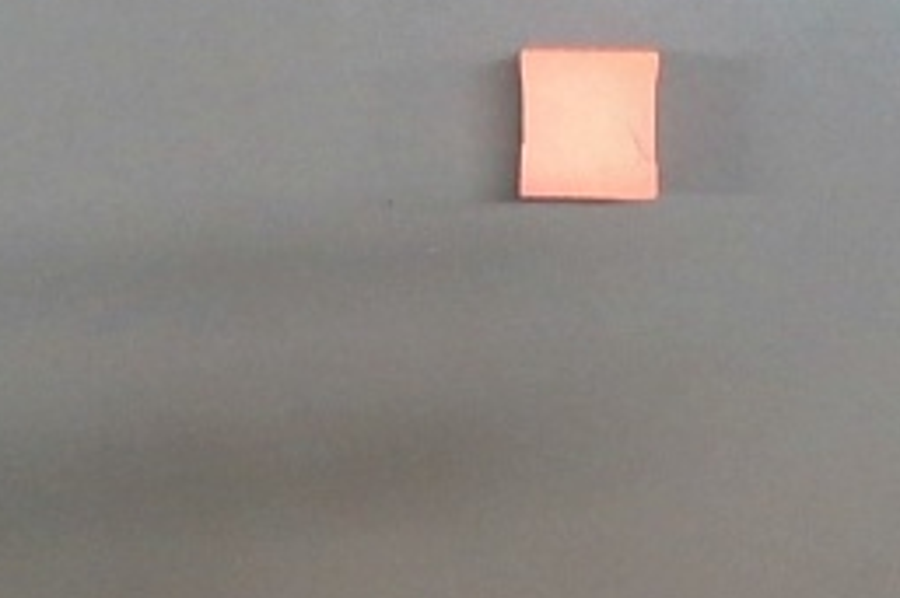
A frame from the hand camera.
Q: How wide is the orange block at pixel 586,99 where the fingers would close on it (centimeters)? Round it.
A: 6 cm.
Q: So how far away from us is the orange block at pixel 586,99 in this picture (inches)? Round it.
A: 23 in.
